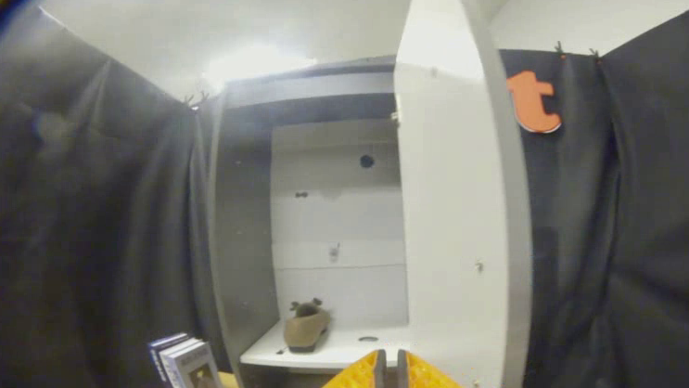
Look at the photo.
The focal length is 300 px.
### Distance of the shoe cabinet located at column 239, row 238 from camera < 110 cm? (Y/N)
Y

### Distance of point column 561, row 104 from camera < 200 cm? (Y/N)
Y

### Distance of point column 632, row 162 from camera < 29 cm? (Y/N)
N

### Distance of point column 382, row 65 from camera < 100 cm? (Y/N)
Y

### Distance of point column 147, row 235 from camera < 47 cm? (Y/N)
N

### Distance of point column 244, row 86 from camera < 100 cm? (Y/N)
Y

